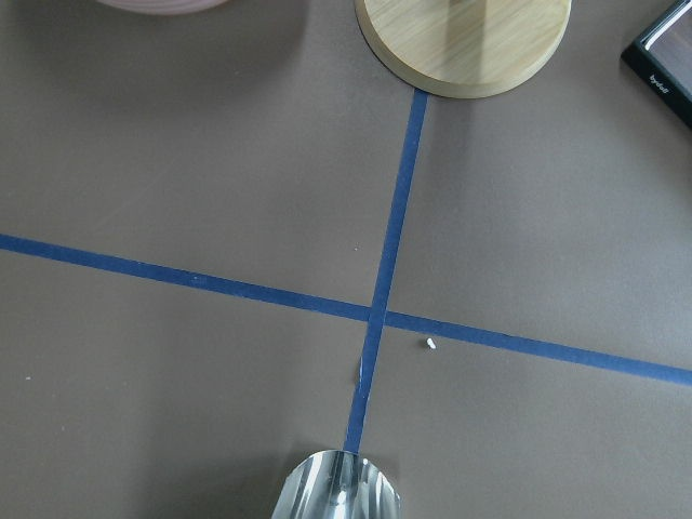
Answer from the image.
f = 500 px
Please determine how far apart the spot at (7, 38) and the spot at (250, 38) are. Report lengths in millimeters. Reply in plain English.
Measured in 3D, the distance from the spot at (7, 38) to the spot at (250, 38) is 166 millimeters.
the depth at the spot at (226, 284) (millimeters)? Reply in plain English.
The distance between the lens and the spot at (226, 284) is 329 millimeters.
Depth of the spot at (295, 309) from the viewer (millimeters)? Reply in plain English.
The picture puts the spot at (295, 309) at a depth of 329 millimeters.
